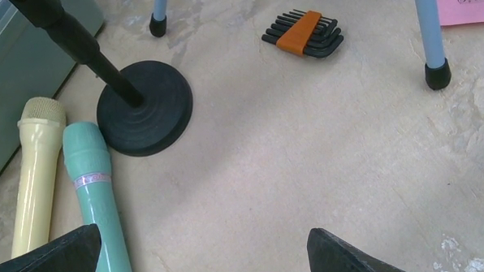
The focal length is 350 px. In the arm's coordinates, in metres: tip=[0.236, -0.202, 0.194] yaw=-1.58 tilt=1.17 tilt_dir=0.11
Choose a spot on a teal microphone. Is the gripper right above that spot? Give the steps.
Teal microphone: pixel (85, 151)
Where the gripper would land: (266, 263)
Error right in the image: about -0.170 m
Error up in the image: about 0.108 m
Image right, in the arm's axes = (cos(yaw), sin(yaw)) = (cos(-1.58), sin(-1.58)) = (-0.009, -1.000)
Image up, in the arm's axes = (-sin(yaw), cos(yaw)) = (1.000, -0.009)
Move = error right * image right + error up * image up = -0.170 * (-0.009, -1.000) + 0.108 * (1.000, -0.009) = (0.110, 0.169) m
New position = tip + move = (0.236, -0.202) + (0.110, 0.169) = (0.346, -0.033) m
Distance to move = sqrt(0.110^2 + 0.169^2) = 0.202 m
Lined up (within 0.02 m)? 0.202 >= 0.02, so no
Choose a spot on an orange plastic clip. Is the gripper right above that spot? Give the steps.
Orange plastic clip: pixel (291, 43)
Where the gripper would land: (266, 263)
Error right in the image: about 0.037 m
Error up in the image: about 0.212 m
Image right, in the arm's axes = (cos(yaw), sin(yaw)) = (cos(-1.58), sin(-1.58)) = (-0.009, -1.000)
Image up, in the arm's axes = (-sin(yaw), cos(yaw)) = (1.000, -0.009)
Move = error right * image right + error up * image up = 0.037 * (-0.009, -1.000) + 0.212 * (1.000, -0.009) = (0.212, -0.039) m
New position = tip + move = (0.236, -0.202) + (0.212, -0.039) = (0.448, -0.241) m
Distance to move = sqrt(0.212^2 + (-0.039)^2) = 0.216 m
Lined up (within 0.02 m)? 0.216 >= 0.02, so no
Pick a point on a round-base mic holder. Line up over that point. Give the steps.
Round-base mic holder: pixel (143, 128)
Where the gripper would land: (266, 263)
Error right in the image: about -0.119 m
Error up in the image: about 0.137 m
Image right, in the arm's axes = (cos(yaw), sin(yaw)) = (cos(-1.58), sin(-1.58)) = (-0.009, -1.000)
Image up, in the arm's axes = (-sin(yaw), cos(yaw)) = (1.000, -0.009)
Move = error right * image right + error up * image up = -0.119 * (-0.009, -1.000) + 0.137 * (1.000, -0.009) = (0.138, 0.118) m
New position = tip + move = (0.236, -0.202) + (0.138, 0.118) = (0.374, -0.084) m
Distance to move = sqrt(0.138^2 + 0.118^2) = 0.182 m
Lined up before the move (within 0.02 m)? 0.182 >= 0.02, so no
